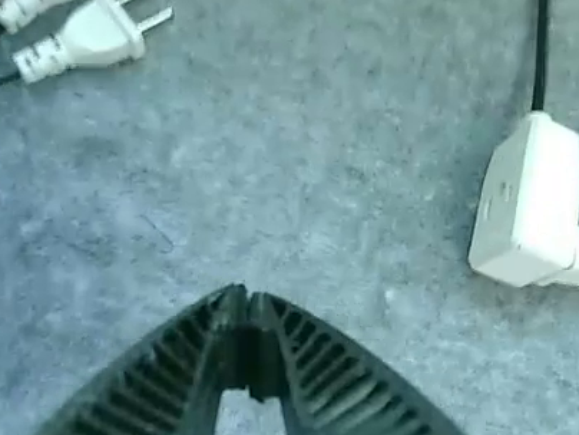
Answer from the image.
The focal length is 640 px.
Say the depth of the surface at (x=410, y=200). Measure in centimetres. 21.2 centimetres.
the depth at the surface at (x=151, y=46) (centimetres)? 21.5 centimetres.
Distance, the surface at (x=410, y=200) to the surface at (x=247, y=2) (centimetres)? 9.0 centimetres.
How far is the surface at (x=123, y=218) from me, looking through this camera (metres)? 0.196 metres.
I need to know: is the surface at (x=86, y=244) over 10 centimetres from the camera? Yes.
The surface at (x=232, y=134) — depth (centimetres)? 20.9 centimetres.
